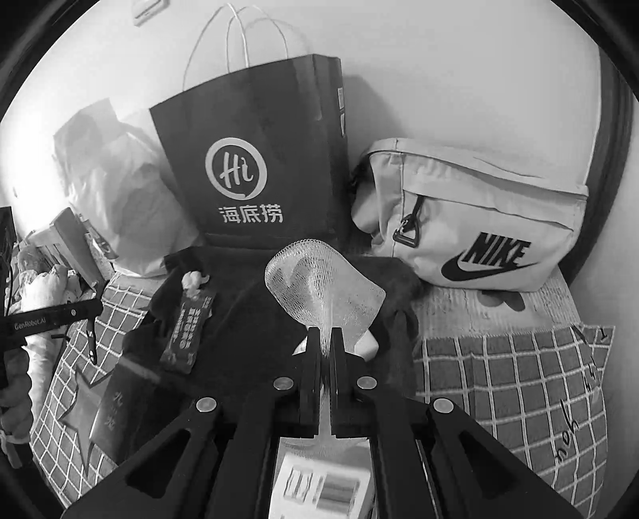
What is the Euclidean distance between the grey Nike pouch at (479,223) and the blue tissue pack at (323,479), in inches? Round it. Looks like 11in.
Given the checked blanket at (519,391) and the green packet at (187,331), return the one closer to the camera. It's the checked blanket.
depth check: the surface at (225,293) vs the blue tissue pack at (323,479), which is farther The farther one is the surface at (225,293).
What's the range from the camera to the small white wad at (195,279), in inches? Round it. 13in, roughly.
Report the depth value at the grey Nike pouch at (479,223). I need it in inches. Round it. Somewhere near 9in.
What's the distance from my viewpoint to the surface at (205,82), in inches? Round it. I'd say 7in.
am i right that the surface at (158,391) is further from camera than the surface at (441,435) yes
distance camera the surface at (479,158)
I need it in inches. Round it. 8in from the camera.
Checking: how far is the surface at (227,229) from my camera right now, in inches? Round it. 13in or so.
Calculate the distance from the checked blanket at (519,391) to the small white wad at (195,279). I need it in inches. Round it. Best guess: 18in.
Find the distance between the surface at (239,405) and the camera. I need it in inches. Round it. It's about 3in away.
